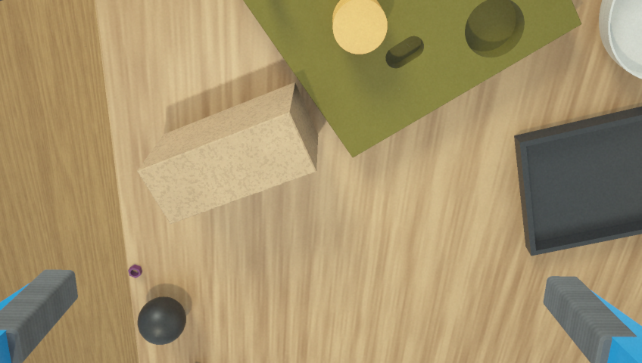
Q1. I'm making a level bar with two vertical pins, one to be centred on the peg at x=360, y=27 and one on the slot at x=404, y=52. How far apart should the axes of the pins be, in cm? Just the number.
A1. 3.7

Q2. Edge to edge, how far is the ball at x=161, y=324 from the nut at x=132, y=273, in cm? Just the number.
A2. 2.2

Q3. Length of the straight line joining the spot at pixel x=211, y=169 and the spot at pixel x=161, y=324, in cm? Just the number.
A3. 16.8

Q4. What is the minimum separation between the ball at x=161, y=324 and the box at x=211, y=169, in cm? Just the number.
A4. 10.8

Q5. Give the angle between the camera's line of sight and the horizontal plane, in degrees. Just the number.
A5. 63

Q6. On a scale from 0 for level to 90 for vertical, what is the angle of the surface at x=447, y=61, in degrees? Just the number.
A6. 0

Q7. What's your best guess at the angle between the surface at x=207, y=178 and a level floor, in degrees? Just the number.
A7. 0

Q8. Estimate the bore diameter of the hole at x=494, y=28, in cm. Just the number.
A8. 3.7

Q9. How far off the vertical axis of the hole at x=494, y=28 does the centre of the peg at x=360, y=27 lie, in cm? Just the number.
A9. 8.6

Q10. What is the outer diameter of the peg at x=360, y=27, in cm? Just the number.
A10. 3.2

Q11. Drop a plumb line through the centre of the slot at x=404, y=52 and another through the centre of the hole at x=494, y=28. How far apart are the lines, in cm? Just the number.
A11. 5.7

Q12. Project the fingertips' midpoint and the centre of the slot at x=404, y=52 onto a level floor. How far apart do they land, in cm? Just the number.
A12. 5.3

